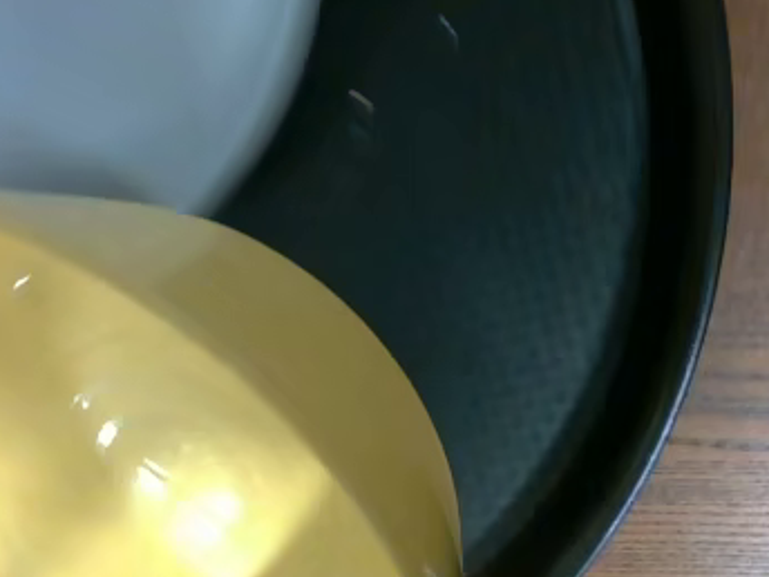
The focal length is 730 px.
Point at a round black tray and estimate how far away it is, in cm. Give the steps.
Position in the image: (490, 184)
Edge pixels: (280, 134), (709, 306)
Size in the image = √((709 − 280)² + (306 − 134)²) = 462 px
True size ≈ 12.0 cm
Distance = focal length × true size / size in the image = 730 × 12.0 / 462 = 19.0 cm
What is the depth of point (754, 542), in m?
0.20
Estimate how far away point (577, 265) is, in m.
0.19
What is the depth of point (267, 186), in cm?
20.0
